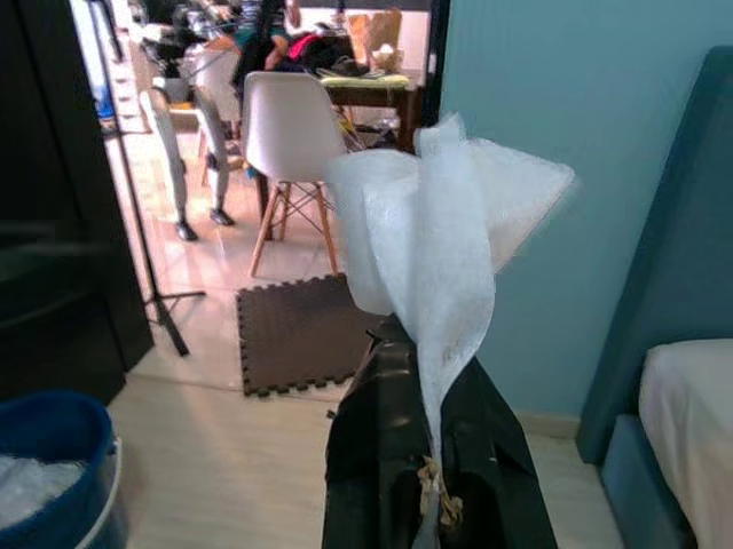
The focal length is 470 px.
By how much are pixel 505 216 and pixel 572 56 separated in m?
0.831

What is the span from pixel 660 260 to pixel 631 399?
0.293 m

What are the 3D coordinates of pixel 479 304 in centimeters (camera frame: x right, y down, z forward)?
(1.8, 0.6, 7.5)

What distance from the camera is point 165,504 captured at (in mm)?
950

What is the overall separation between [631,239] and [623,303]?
12.7 cm

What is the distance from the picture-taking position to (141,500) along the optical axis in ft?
3.141

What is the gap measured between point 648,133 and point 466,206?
2.947 feet

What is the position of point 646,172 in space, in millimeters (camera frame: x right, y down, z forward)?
(498, -172, 835)

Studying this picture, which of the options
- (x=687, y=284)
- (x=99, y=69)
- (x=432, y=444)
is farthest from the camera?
(x=99, y=69)

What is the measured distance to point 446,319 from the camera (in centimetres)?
7.5

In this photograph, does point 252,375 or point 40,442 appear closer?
point 40,442

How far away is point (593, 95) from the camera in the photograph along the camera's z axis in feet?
2.618

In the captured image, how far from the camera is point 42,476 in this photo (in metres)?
0.844

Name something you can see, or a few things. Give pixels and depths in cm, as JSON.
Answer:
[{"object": "white tissue", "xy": [441, 229], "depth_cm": 8.0}]

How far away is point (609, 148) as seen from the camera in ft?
2.713

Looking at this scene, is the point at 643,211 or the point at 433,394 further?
the point at 643,211

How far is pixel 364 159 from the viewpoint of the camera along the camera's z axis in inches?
4.53

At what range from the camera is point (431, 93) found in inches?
32.13
